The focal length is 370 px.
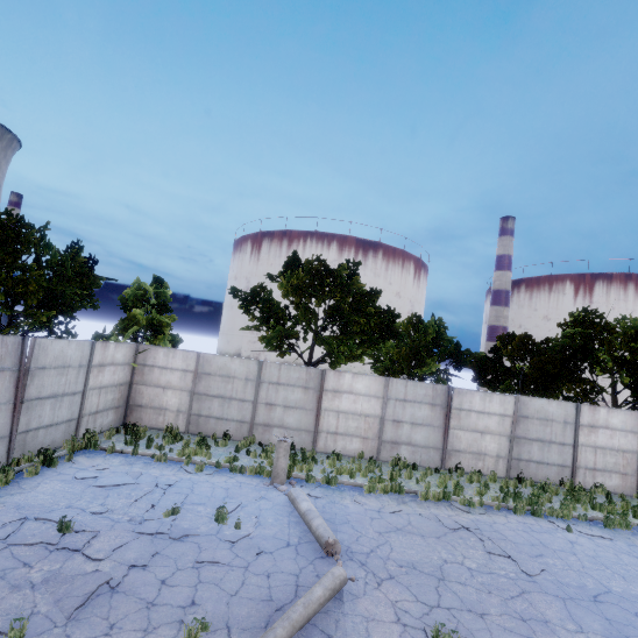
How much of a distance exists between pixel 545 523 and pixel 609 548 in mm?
1665

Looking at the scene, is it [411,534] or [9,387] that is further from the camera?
[9,387]

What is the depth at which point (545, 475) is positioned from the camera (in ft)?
54.3

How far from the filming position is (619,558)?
1012 cm

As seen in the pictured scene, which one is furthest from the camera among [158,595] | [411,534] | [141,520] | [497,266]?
[497,266]

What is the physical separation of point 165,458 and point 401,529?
8.02m

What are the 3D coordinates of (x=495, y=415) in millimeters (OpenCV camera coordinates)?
(7894, 4329, 16650)

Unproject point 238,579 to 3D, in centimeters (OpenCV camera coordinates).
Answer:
(-153, 493, 701)

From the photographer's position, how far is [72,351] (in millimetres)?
12768

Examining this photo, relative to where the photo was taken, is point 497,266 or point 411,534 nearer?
point 411,534

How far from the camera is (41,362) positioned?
11392 mm

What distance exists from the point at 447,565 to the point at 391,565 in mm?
1406

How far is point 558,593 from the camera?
8002 millimetres

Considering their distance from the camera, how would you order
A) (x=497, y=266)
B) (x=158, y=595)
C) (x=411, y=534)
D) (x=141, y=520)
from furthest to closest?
(x=497, y=266), (x=411, y=534), (x=141, y=520), (x=158, y=595)

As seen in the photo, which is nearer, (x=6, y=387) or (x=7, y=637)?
(x=7, y=637)

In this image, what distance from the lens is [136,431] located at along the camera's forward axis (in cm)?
1515

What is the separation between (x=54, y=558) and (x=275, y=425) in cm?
1034

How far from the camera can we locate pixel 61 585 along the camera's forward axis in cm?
615

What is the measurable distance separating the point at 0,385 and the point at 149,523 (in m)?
5.88

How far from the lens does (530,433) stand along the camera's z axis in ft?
54.9

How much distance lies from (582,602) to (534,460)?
32.1 feet

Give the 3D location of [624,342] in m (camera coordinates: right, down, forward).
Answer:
(15.02, 1.21, 18.31)

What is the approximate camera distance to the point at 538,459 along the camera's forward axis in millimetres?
16625
